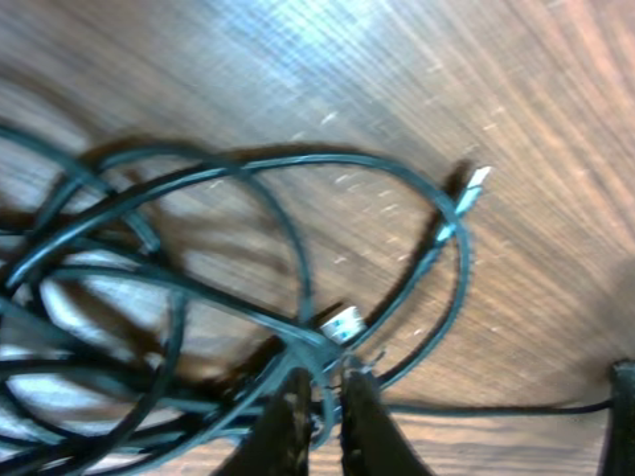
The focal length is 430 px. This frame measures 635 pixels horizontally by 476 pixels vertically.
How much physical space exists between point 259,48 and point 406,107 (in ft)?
0.157

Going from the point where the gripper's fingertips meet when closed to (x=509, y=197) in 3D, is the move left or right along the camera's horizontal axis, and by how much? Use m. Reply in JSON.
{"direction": "right", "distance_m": 0.072}

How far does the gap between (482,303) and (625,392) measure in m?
0.131

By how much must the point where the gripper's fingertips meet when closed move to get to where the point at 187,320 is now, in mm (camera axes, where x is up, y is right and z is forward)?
(7, -44, 44)

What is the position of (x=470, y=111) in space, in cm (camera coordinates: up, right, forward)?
(4.2, 5.0, 14.0)

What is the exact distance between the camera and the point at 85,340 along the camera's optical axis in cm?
13.1

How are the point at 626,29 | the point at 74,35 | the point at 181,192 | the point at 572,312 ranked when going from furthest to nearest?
the point at 572,312 → the point at 626,29 → the point at 181,192 → the point at 74,35

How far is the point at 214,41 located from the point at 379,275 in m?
0.093

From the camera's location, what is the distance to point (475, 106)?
0.458ft

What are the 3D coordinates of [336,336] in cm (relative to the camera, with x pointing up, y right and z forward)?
(-3.7, 0.7, 16.1)

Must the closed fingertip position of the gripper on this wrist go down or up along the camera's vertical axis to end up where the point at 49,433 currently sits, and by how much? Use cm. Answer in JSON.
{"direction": "down", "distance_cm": 2.7}

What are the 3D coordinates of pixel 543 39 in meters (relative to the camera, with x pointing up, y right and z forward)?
(0.065, 0.073, 0.137)

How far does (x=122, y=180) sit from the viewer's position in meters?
0.115

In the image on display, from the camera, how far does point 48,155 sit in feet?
0.348

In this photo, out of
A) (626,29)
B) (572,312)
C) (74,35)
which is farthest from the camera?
(572,312)

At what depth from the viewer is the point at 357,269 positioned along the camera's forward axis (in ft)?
0.500

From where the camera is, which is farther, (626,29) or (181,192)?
(626,29)

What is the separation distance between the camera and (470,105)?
0.455 ft

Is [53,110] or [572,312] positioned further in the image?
[572,312]

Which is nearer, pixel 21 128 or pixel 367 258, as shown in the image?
pixel 21 128

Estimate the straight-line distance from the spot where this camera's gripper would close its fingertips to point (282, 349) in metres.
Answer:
0.061

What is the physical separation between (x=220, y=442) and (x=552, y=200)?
0.533 ft

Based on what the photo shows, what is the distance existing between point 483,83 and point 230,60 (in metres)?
0.080

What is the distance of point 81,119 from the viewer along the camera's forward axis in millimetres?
106

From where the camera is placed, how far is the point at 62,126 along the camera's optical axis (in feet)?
0.346

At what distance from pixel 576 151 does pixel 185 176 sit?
0.472ft

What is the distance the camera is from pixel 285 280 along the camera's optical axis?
145 mm
